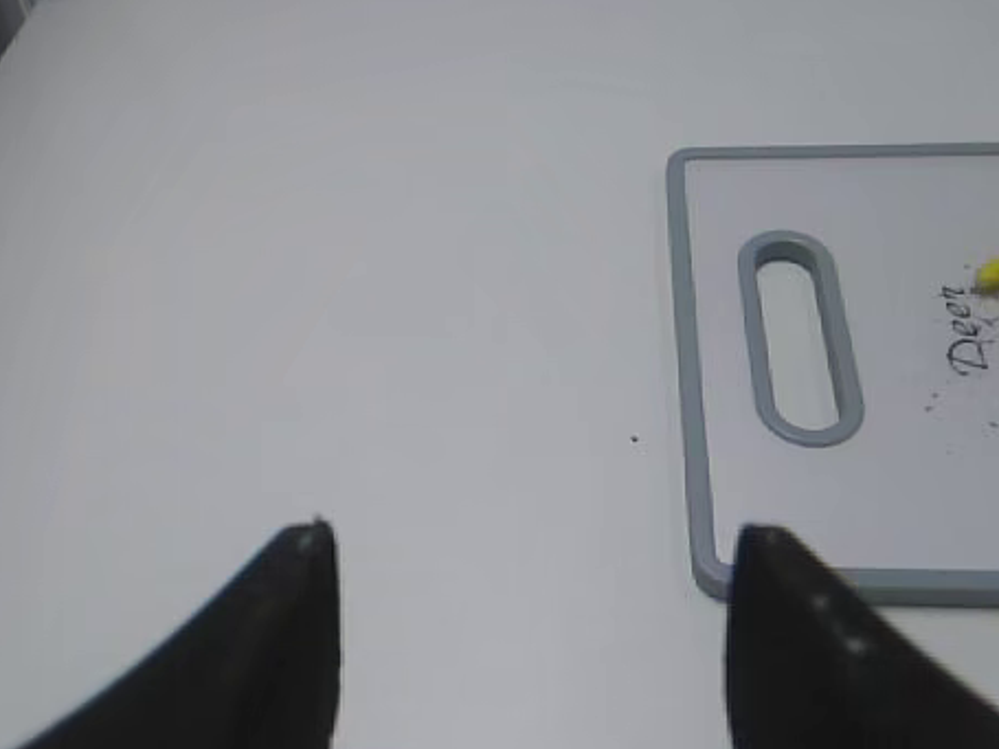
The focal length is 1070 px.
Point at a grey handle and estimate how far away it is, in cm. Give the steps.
Position in the image: (793, 247)
Endpoints: (747, 348), (848, 329)
Size in pixels = √((848 - 747)² + (348 - 329)²) = 103 px
Real size ≈ 4.1 cm
Distance from the camera = focal length × real size / size in pixels = 1070 × 4.1 / 103 = 42.6 cm
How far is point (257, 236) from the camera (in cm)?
51.0
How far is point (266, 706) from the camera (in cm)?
9.1
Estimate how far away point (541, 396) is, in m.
0.43
